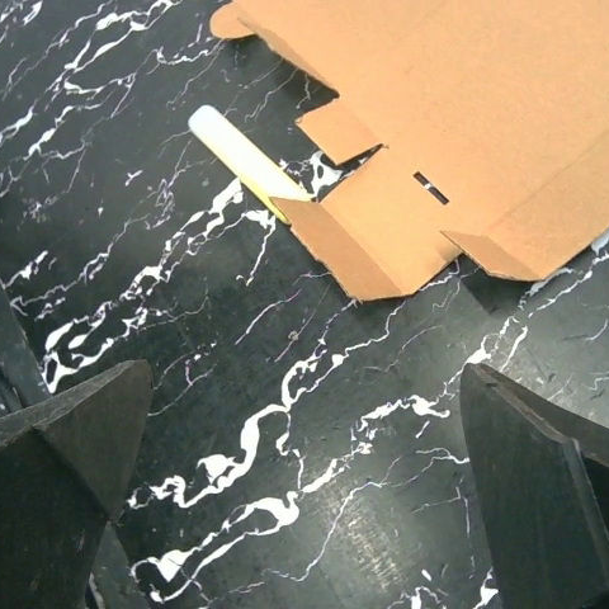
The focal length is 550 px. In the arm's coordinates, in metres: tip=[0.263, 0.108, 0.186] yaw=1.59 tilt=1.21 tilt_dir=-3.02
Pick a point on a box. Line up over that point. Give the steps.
Box: pixel (536, 107)
Where the gripper would land: (395, 435)
Error right in the image ~ 0.098 m
Error up in the image ~ 0.191 m
Image right, in the arm's axes = (cos(yaw), sin(yaw)) = (cos(1.59), sin(1.59)) = (-0.019, 1.000)
Image up, in the arm's axes = (-sin(yaw), cos(yaw)) = (-1.000, -0.019)
Move = error right * image right + error up * image up = 0.098 * (-0.019, 1.000) + 0.191 * (-1.000, -0.019) = (-0.193, 0.094) m
New position = tip + move = (0.263, 0.108) + (-0.193, 0.094) = (0.070, 0.202) m
Length of the move = sqrt((-0.193)**2 + 0.094**2) = 0.215 m
Lined up before moving (within 0.02 m)? 0.215 >= 0.02, so no
